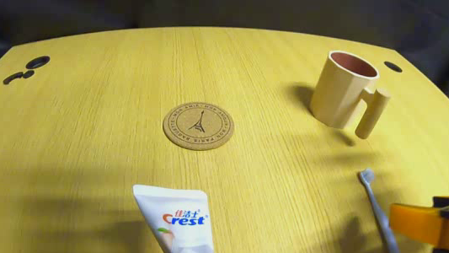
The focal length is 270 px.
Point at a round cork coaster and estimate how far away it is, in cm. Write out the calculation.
Location: (196, 124)
Edge pixels: (163, 126), (233, 126)
Span in the image = 233 - 163 = 70 px
Physical span ~ 9.1 cm
Distance = focal length * physical span / span in the image = 270 * 9.1 / 70 = 35.1 cm
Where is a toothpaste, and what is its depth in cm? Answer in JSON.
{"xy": [174, 208], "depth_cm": 13.2}
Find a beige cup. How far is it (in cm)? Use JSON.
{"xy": [350, 76], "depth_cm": 28.8}
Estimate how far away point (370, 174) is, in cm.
29.6
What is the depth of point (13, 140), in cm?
30.9
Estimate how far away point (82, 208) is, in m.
0.25
